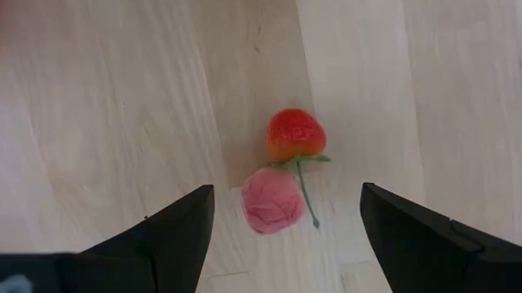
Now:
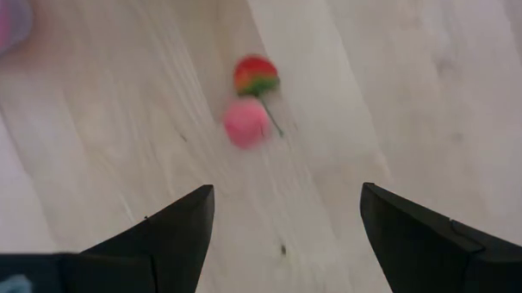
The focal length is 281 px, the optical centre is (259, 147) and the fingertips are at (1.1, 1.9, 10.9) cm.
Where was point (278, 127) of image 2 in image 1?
[313, 213]
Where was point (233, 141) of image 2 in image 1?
[252, 219]
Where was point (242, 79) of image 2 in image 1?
[279, 145]
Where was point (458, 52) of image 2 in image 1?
out of view
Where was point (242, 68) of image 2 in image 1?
[281, 130]
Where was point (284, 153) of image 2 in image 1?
[313, 243]
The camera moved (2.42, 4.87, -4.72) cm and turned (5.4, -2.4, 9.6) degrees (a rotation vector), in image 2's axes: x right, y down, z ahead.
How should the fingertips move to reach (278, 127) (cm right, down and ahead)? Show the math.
In image 1: (313, 213)
Lens distortion: small
With the camera's turn undone = (313, 213) rotated by (-5.4, 2.4, -9.6) degrees = (340, 231)
Disparity in y = 231 − 127 = 104 px
Pixels from centre = 231 − 147 = 84 px
Depth = (focal length × move down − pixels from centre × move ahead) / disparity = (281 × 4.87 − 84 × (-4.72)) / 104 = (1368.47 − (-396.48)) / 104 = 1764.95 / 104 = 17.0 cm
Right of the camera = (x − centre x) × depth / focal length = (278 − 259) × 17.0 / 281 = 1.1 cm
Down from the camera = (y − centre y) × depth / focal length = (127 − 147) × 17.0 / 281 = -1.2 cm
Offset = (right, down, depth) − fingertips = (1.1, -1.2, 17.0) − (1.1, 1.9, 10.9) = (0.0, -3.1, 6.1) cm
Between the fingers? no
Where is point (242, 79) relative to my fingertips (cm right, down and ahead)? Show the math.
In image 1: (279, 145)
Lens distortion: small
With the camera's turn undone = (279, 145) rotated by (-5.4, 2.4, -9.6) degrees = (293, 167)
Disparity in y = 167 − 79 = 88 px
Pixels from centre = 167 − 147 = 20 px
Depth = (focal length × move down − pixels from centre × move ahead) / disparity = (281 × 4.87 − 20 × (-4.72)) / 88 = (1368.47 − (-94.4)) / 88 = 1462.87 / 88 = 16.6 cm
Right of the camera = (x − centre x) × depth / focal length = (242 − 259) × 16.6 / 281 = -1.0 cm
Down from the camera = (y − centre y) × depth / focal length = (79 − 147) × 16.6 / 281 = -4.0 cm
Offset = (right, down, depth) − fingertips = (-1.0, -4.0, 16.6) − (1.1, 1.9, 10.9) = (-2.1, -5.9, 5.7) cm
Between the fingers? no
